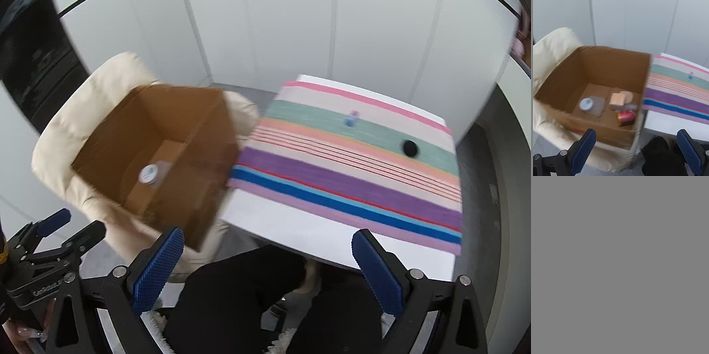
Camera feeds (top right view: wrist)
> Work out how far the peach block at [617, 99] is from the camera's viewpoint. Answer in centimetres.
About 40.4cm.
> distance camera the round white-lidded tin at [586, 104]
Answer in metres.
0.413m from the camera.
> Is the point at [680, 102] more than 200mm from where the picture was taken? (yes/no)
yes
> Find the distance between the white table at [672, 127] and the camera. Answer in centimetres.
34.5cm or so.
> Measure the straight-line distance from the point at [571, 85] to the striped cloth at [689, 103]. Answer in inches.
~20.5in
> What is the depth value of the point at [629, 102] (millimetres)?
Depth: 451mm.
